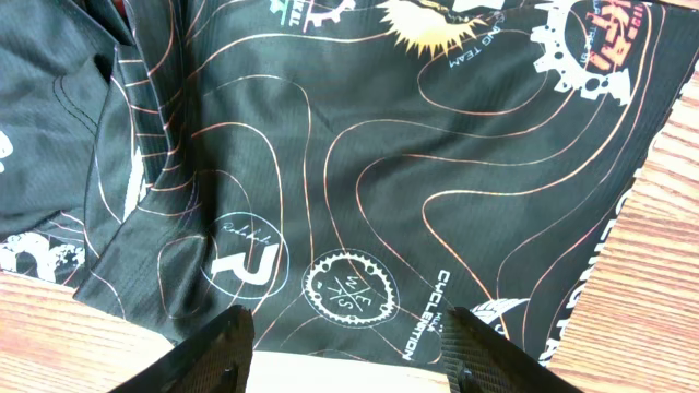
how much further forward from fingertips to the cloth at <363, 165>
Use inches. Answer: Around 2.6 in to go.
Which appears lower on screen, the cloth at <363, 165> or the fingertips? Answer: In the 2D image, the fingertips appear lower than the cloth at <363, 165>.
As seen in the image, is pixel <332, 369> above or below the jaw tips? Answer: In the image, pixel <332, 369> is below the jaw tips.
